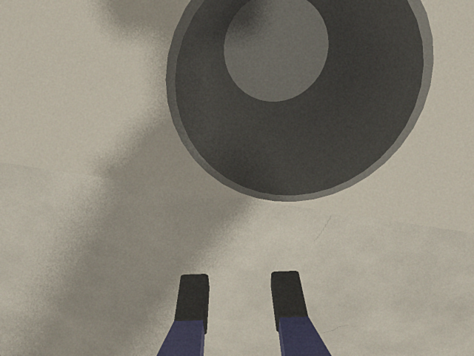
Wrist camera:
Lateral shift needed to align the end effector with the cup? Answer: Right by 3.5 centimetres.
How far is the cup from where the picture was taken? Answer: Roughly 18.7 centimetres.
